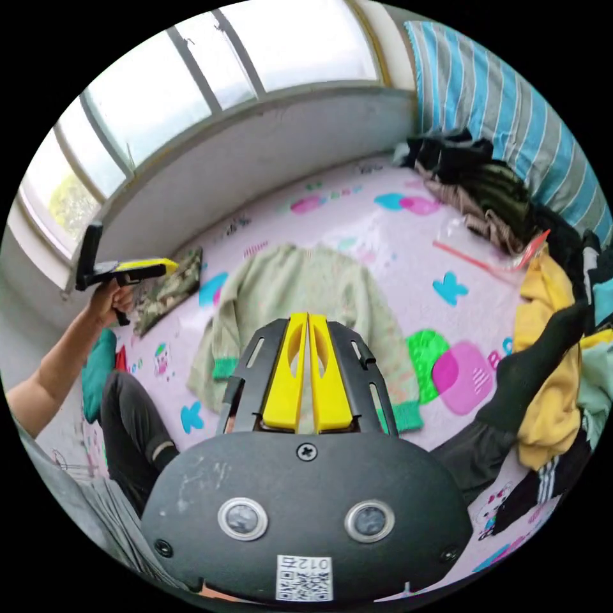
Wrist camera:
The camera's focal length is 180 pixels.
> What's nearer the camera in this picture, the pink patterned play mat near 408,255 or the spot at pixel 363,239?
pink patterned play mat near 408,255
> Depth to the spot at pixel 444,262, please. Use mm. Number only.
440
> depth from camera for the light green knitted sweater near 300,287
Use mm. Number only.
512
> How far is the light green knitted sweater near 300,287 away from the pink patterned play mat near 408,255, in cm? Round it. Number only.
35
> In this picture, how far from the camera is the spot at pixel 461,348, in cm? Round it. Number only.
32
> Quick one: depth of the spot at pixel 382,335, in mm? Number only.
382
